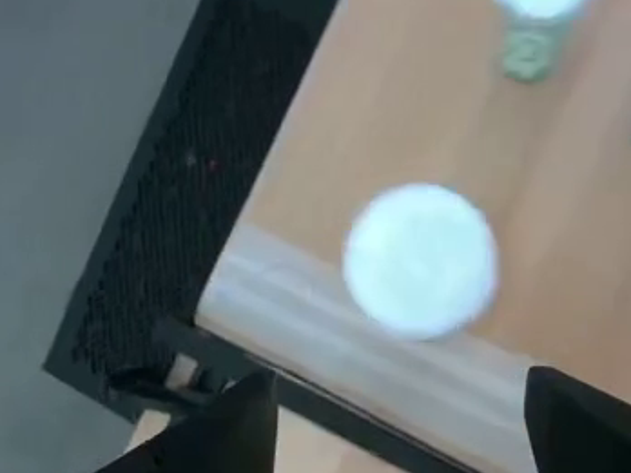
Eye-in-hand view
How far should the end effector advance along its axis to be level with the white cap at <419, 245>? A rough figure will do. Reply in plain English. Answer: In the gripper's forward direction, the gap from the tips to the white cap at <419, 245> measures 3 in.
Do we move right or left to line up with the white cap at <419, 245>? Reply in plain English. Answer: To grasp the white cap at <419, 245>, the jaws have to slide right.
